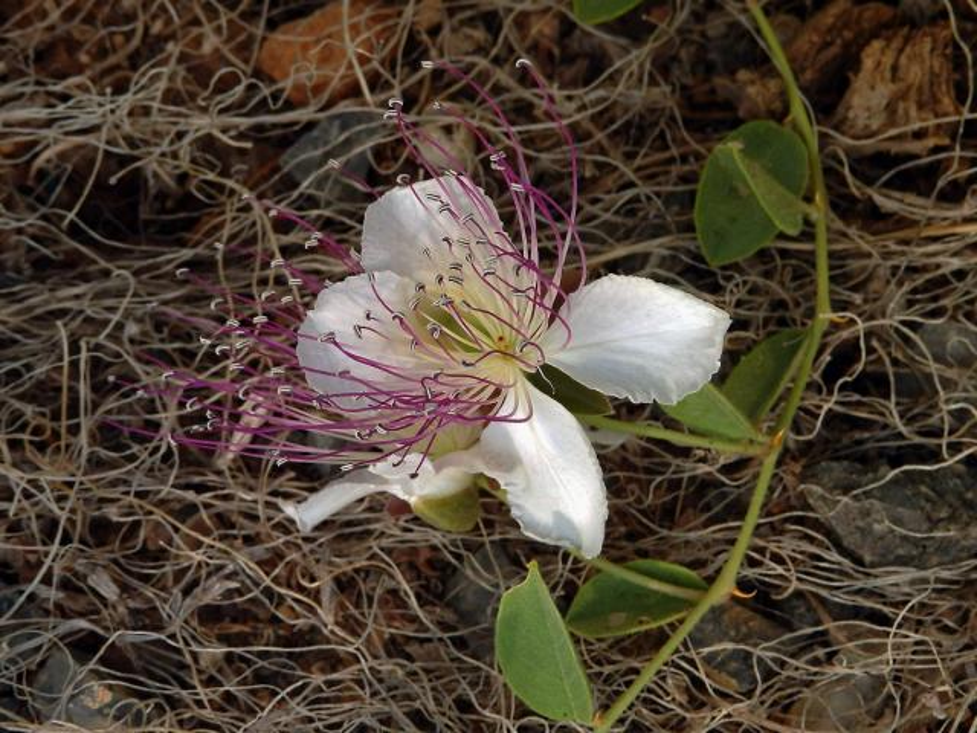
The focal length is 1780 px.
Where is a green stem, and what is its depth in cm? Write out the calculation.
Pixel: (673, 435)
Endpoints: (577, 419), (765, 451)
Span in the image = √((765 − 577)² + (451 − 419)²) = 191 px
Physical span ≈ 3.0 cm
Distance from the camera = focal length × physical span / span in the image = 1780 × 3.0 / 191 = 28.0 cm
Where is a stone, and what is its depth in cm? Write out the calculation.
Pixel: (80, 695)
Endpoints: (35, 675), (141, 723)
Span in the image = √((141 − 35)² + (723 − 675)²) = 116 px
Physical span ≈ 2.1 cm
Distance from the camera = focal length × physical span / span in the image = 1780 × 2.1 / 116 = 32.2 cm
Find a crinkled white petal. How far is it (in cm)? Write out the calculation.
Pixel: (377, 484)
Endpoints: (283, 510), (467, 469)
Span in the image = √((467 − 283)² + (510 − 469)²) = 189 px
Physical span ≈ 2.9 cm
Distance from the camera = focal length × physical span / span in the image = 1780 × 2.9 / 189 = 27.3 cm
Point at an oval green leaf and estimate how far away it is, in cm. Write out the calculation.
Pixel: (541, 652)
Endpoints: (515, 587), (567, 720)
Span in the image = √((567 − 515)² + (720 − 587)²) = 143 px
Physical span ≈ 2.2 cm
Distance from the camera = focal length × physical span / span in the image = 1780 × 2.2 / 143 = 27.4 cm
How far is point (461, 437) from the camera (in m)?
0.280
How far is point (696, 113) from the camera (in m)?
0.334
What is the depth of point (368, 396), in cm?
27.4
